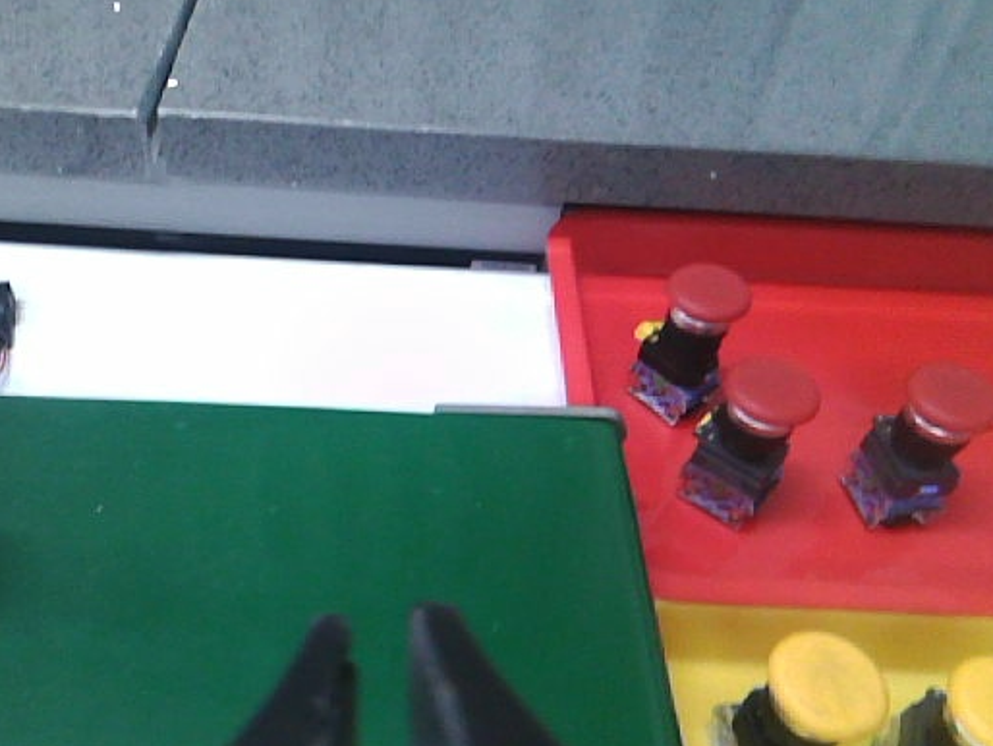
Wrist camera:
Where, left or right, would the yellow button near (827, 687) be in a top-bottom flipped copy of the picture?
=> Right.
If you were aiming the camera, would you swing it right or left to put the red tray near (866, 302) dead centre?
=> Right.
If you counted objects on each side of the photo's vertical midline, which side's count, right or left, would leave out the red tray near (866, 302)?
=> Left.
